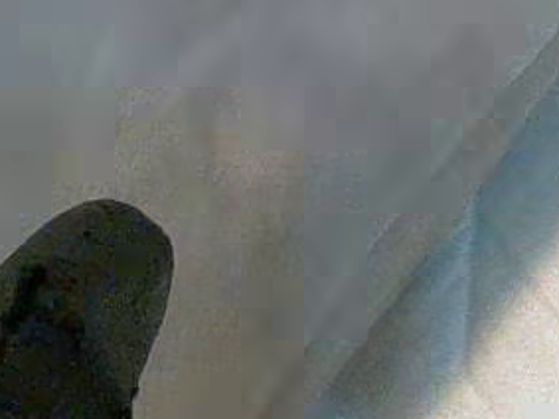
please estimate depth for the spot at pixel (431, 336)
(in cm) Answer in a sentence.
The spot at pixel (431, 336) sits about 22.8 cm away.
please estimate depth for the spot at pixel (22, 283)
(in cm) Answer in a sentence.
The spot at pixel (22, 283) sits about 8.0 cm away.
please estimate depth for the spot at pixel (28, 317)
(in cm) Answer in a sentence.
The spot at pixel (28, 317) sits about 7.6 cm away.
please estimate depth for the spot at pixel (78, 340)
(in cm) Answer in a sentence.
The spot at pixel (78, 340) sits about 7.9 cm away.
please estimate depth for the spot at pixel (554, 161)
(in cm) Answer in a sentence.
The spot at pixel (554, 161) sits about 24.2 cm away.
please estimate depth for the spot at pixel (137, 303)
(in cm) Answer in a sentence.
The spot at pixel (137, 303) sits about 9.3 cm away.
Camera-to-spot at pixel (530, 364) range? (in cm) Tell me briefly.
21.9 cm, roughly.
